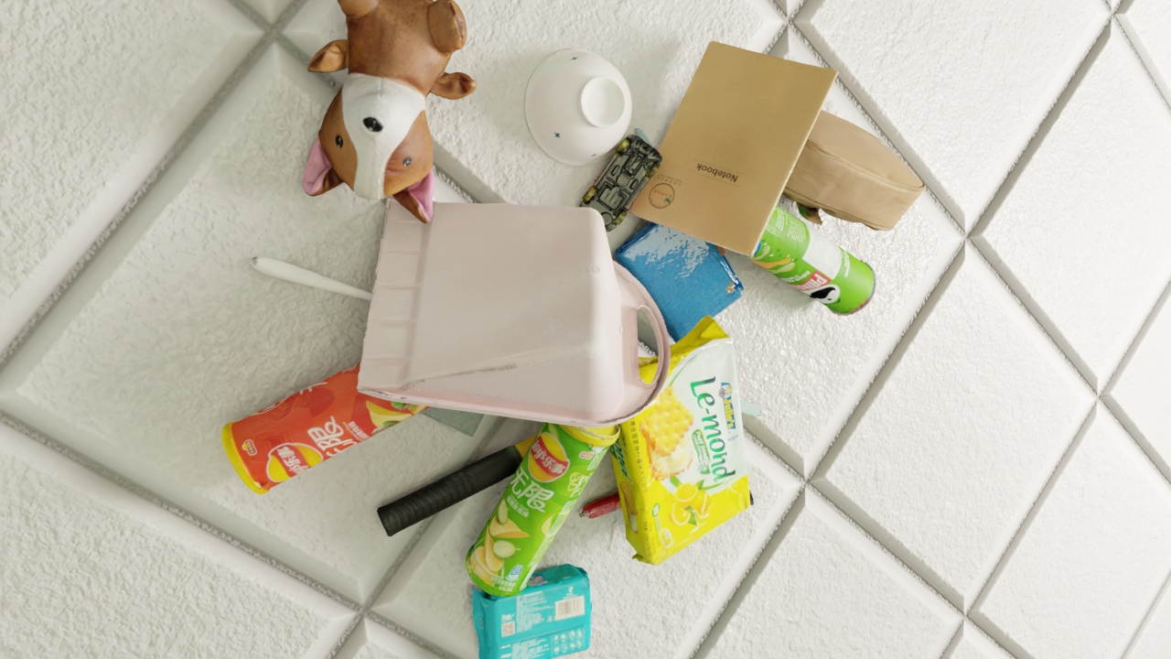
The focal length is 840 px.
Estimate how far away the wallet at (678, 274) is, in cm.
93.4
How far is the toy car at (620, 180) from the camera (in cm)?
88.8
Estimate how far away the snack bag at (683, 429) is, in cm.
90.5
